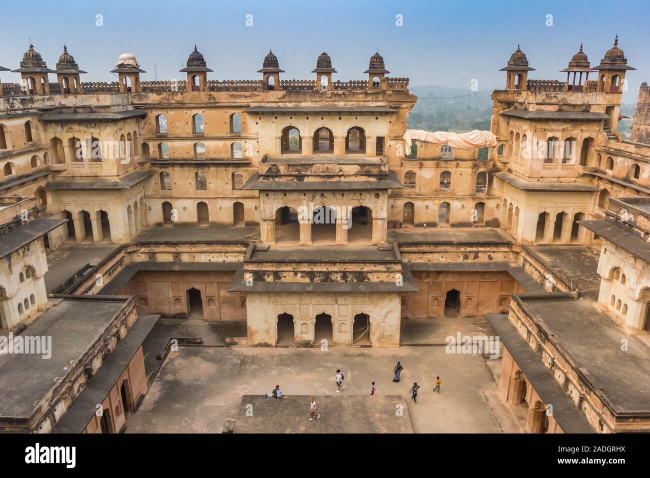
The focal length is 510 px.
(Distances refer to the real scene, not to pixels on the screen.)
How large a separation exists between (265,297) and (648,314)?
16493 mm

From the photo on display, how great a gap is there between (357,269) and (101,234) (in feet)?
51.7

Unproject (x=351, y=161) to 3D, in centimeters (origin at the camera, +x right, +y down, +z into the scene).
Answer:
(146, -430, 2836)

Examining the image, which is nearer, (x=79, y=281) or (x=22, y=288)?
(x=22, y=288)

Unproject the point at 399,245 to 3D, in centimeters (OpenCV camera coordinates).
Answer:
(424, 35, 2894)

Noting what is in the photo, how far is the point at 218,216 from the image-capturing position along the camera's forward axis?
3356 cm

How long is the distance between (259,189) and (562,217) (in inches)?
719

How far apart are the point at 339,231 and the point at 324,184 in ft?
9.29

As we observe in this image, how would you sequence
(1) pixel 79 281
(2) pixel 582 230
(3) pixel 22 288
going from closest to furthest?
(3) pixel 22 288 → (1) pixel 79 281 → (2) pixel 582 230

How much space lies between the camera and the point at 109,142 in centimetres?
2909

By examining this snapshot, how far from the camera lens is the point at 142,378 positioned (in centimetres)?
2238

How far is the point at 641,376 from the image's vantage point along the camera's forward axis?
15961mm

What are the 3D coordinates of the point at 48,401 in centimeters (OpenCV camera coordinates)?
(-804, 471, 1480)

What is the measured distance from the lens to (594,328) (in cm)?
1900

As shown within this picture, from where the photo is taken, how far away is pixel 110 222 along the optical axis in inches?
1171

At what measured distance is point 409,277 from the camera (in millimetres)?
26547

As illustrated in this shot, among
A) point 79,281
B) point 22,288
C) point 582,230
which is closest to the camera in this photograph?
point 22,288

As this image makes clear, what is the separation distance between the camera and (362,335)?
88.0 feet

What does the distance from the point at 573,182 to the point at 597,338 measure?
13.6 metres

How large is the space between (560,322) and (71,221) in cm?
2733

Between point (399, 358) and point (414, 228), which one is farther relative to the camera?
point (414, 228)

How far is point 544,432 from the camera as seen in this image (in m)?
19.5

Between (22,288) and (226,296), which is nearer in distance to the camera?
(22,288)
